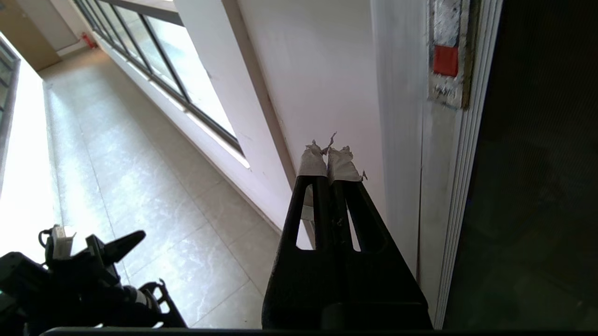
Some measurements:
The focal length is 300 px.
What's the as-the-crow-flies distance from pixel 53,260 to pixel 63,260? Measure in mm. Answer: My estimate is 12 millimetres.
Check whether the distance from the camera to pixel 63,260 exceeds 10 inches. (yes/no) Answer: Yes.
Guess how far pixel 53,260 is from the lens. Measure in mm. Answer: That's 478 millimetres.
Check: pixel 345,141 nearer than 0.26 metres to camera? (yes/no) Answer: No.
